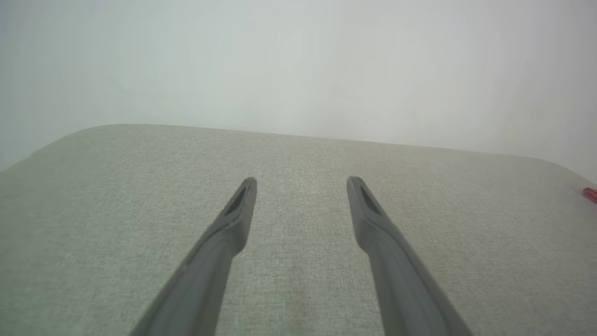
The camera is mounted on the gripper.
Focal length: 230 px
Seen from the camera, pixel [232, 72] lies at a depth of 50.6 centimetres.
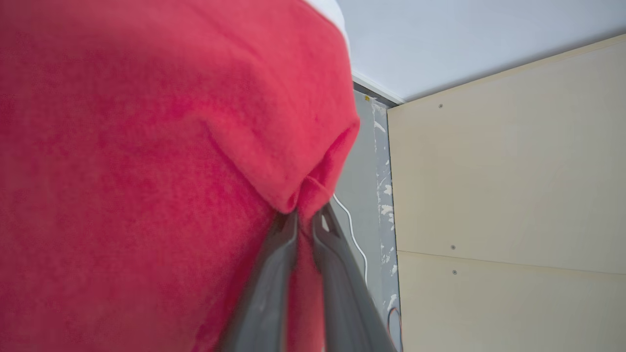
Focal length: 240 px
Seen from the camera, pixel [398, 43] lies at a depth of 58.9 centimetres.
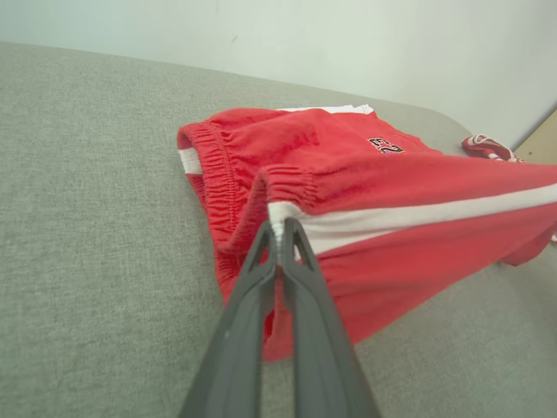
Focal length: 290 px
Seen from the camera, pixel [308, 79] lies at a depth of 63.0 centimetres.
